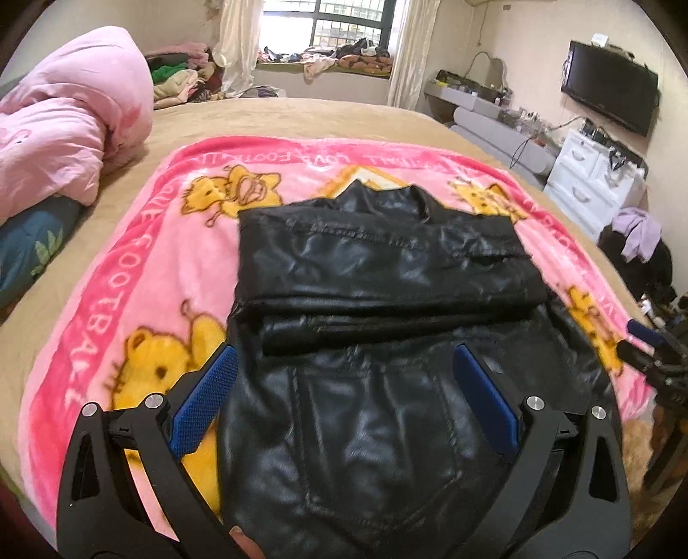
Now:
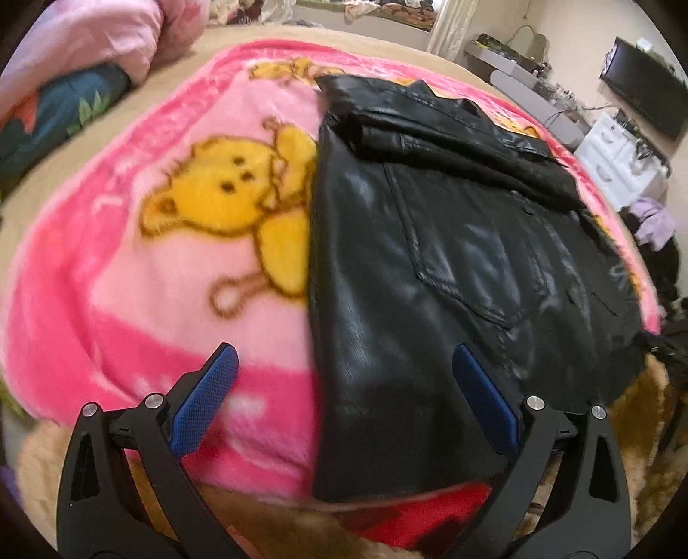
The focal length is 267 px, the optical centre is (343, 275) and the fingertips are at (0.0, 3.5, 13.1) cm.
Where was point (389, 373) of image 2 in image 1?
out of view
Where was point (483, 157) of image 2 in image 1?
[414, 310]
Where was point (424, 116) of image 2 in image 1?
[346, 264]
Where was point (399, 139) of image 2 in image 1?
[307, 325]
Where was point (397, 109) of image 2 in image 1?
[309, 272]
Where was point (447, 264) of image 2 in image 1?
[333, 487]
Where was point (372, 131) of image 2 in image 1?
[275, 325]
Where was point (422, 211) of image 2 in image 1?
[317, 434]
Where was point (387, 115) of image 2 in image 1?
[292, 296]
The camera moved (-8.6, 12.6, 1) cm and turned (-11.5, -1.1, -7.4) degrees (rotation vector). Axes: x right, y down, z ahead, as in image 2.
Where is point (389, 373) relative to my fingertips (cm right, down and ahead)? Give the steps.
Same point in image 1: out of view, so can't triangulate
Depth by eye: about 11.1 cm
Right of the camera: about 2.0 cm
Down from the camera: about 4.3 cm
Offset = (right, down, depth) - fingertips = (2.0, 4.3, 11.1) - (0.0, 3.5, 13.1) = (2.0, 0.8, -2.0) cm
Between the fingers? maybe
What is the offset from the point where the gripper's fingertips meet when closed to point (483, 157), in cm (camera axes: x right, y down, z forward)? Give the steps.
Same point in image 1: (414, 310)
Lens distortion: too large to triangulate
Depth by eye: about 25.1 cm
Right of the camera: about 15.9 cm
Down from the camera: about -13.4 cm
Offset = (right, down, depth) - fingertips = (15.9, -13.4, 25.1) - (0.0, 3.5, 13.1) = (15.9, -16.9, 12.0) cm
Between the fingers? no
